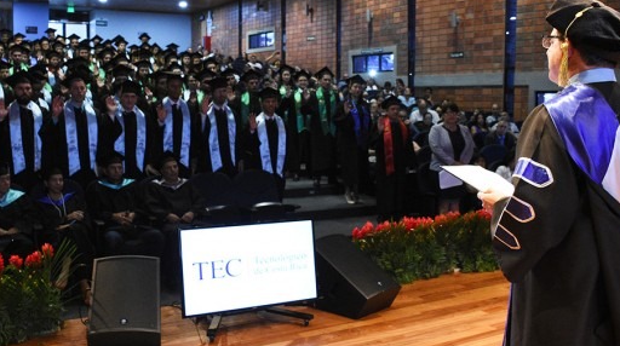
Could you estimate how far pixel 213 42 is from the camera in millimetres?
23915

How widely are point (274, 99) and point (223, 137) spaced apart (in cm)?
71

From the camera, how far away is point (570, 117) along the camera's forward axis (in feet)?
5.45

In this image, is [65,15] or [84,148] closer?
[84,148]

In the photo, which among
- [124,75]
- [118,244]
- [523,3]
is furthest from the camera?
[523,3]

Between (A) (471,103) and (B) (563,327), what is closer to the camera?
(B) (563,327)

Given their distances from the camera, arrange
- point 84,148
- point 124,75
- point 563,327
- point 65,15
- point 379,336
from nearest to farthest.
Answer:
1. point 563,327
2. point 379,336
3. point 84,148
4. point 124,75
5. point 65,15

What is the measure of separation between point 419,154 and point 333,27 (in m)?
9.01

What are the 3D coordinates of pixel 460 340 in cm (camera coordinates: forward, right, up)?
(401, 87, -97)

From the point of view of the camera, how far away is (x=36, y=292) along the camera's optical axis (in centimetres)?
385

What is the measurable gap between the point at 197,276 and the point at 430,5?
1071 cm

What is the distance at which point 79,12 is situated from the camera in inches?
924

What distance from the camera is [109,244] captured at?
16.8 feet

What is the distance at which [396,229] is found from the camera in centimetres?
522

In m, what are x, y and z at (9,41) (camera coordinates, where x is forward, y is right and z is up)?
(12.67, -5.74, 2.50)

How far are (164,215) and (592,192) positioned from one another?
4.35 meters

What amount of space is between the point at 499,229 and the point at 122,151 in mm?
5235

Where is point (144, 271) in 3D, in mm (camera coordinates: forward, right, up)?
(3815, -930, -555)

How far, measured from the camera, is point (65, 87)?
6.70 metres

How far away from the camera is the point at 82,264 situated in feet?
15.6

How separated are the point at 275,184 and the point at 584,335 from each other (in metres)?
4.94

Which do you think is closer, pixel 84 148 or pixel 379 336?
pixel 379 336

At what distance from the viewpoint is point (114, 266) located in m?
3.82
